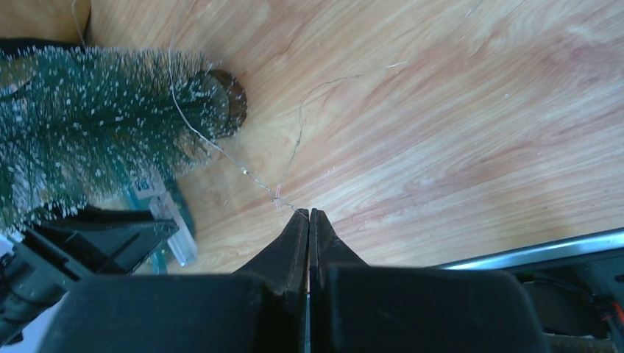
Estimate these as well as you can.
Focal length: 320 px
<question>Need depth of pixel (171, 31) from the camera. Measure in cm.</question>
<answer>Depth: 40.0 centimeters.</answer>
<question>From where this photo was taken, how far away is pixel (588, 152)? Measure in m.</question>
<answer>It's about 0.206 meters away.</answer>
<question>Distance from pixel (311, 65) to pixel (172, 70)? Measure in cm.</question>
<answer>12.6 centimeters or so.</answer>
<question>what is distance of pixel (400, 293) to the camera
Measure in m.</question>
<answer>0.032 meters, roughly.</answer>
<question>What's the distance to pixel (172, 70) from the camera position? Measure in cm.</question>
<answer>27.5 centimeters, roughly.</answer>
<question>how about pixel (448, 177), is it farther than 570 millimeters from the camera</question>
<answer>No</answer>
